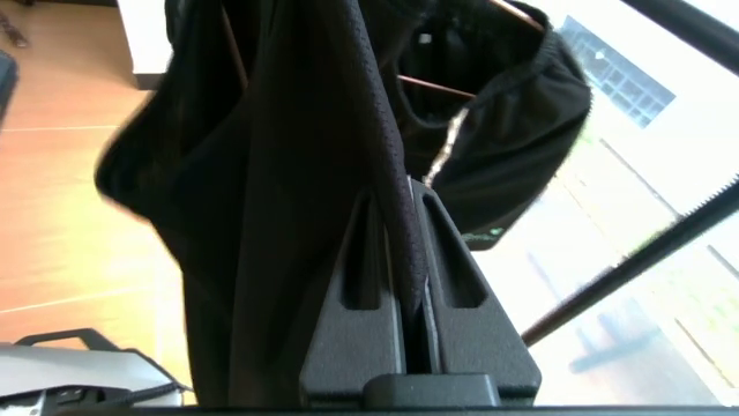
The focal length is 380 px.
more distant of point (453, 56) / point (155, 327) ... point (155, 327)
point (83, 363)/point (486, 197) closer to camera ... point (486, 197)
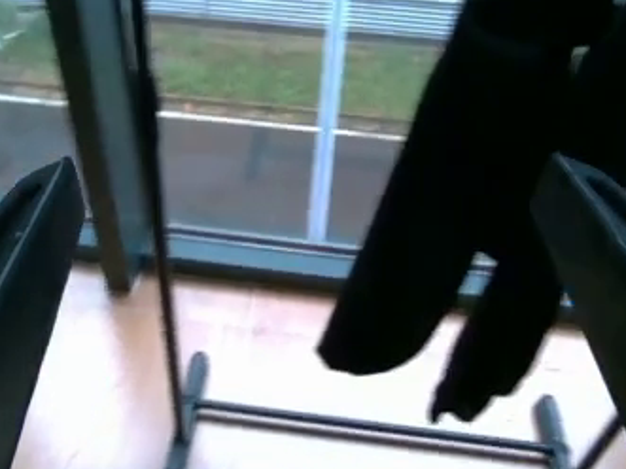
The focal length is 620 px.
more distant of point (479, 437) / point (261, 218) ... point (261, 218)
